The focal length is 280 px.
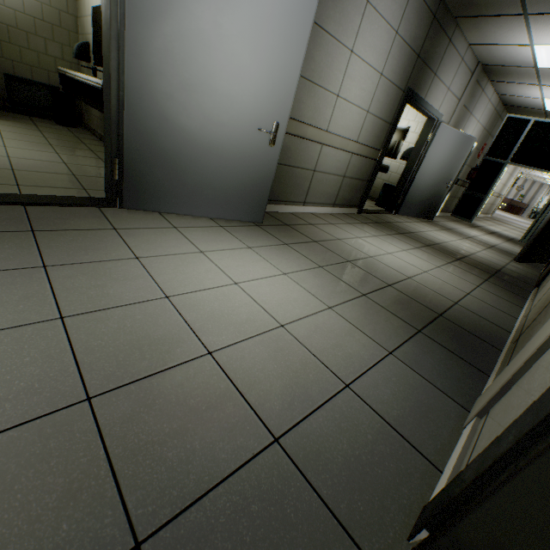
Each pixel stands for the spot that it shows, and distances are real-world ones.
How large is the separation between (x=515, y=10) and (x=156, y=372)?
6199mm

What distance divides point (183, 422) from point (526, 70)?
8227 millimetres

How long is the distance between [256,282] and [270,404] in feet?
3.35

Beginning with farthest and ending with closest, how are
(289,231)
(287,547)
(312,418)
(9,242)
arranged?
(289,231), (9,242), (312,418), (287,547)

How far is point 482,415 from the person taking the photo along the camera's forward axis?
129cm

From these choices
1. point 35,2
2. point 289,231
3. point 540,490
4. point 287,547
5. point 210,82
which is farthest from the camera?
point 35,2

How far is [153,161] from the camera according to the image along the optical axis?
243 centimetres

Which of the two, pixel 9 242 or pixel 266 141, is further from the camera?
pixel 266 141

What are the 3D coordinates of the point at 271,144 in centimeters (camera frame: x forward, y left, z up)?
(279, 3, 132)

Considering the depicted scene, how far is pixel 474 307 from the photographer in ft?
9.15

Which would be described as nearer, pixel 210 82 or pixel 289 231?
pixel 210 82

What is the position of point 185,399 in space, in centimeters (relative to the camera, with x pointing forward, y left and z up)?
(110, 36, -50)

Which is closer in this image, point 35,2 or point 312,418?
point 312,418

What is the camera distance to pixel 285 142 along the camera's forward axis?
3506mm

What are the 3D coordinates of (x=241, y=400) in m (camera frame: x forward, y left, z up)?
(1.16, 0.14, -0.53)

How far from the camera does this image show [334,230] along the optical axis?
394 centimetres

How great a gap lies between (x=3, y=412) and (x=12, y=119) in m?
6.10

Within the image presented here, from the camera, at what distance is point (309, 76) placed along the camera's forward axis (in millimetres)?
3246

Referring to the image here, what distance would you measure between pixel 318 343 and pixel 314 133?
3106 millimetres

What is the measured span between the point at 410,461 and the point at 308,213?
3741mm

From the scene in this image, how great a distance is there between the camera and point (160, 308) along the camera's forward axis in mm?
1525

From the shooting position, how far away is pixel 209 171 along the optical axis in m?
2.68

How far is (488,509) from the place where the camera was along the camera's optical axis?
25.7 inches
